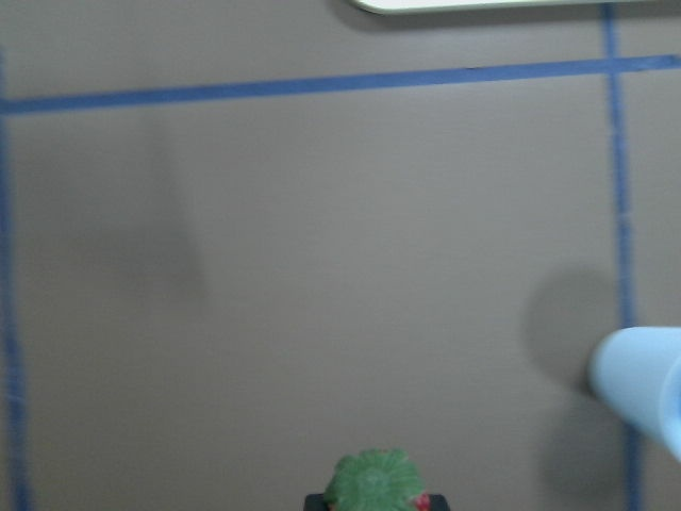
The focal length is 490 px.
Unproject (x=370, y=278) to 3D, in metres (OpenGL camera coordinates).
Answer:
(0.019, -0.013, -0.322)

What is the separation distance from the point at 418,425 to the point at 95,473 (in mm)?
207

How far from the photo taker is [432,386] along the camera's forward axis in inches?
12.86

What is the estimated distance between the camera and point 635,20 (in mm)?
337

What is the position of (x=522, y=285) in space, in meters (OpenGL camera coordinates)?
(0.122, -0.018, -0.332)

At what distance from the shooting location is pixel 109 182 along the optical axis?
307 millimetres

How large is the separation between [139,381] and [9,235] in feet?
0.39

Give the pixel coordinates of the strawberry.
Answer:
(376, 481)

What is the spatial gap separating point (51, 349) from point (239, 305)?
0.12m

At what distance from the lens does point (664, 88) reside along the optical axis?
0.34 meters

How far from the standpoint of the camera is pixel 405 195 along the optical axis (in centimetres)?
32.4

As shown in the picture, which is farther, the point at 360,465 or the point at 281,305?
the point at 281,305

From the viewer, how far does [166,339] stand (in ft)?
1.02

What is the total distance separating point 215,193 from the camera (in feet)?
1.02

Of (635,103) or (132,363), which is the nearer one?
(132,363)

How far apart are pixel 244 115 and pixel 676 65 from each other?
0.30 meters

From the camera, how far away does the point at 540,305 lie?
333 millimetres

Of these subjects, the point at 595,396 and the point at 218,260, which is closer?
the point at 218,260
